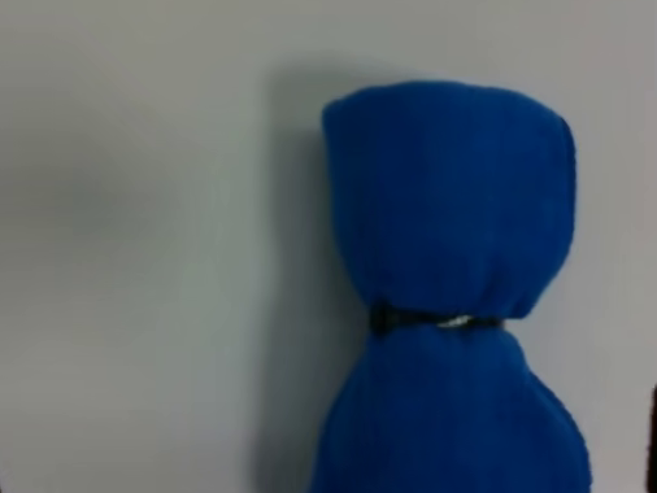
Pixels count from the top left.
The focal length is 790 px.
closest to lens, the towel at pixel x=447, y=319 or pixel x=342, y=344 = The towel at pixel x=447, y=319
